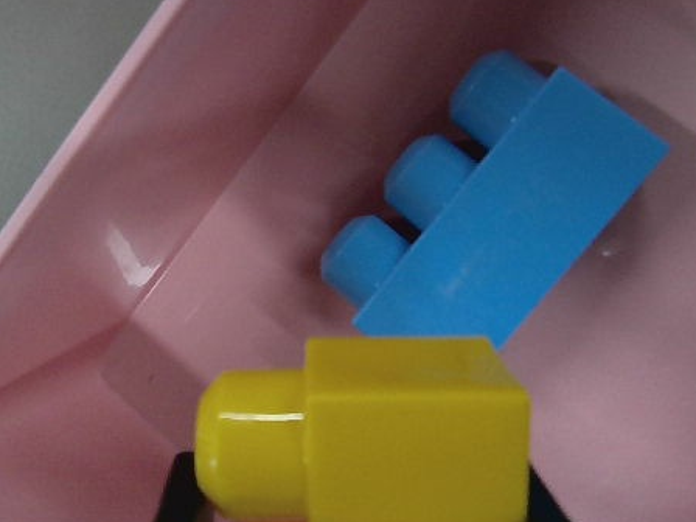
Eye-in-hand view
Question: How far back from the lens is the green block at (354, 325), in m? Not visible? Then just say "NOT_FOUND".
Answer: NOT_FOUND

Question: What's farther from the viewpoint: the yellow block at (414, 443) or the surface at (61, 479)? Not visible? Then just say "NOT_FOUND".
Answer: The surface at (61, 479)

